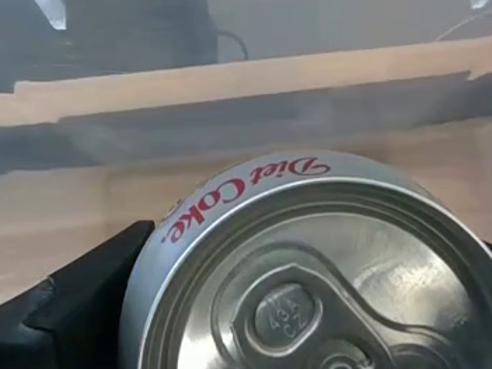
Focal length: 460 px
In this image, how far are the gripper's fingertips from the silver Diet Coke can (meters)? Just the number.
0.038
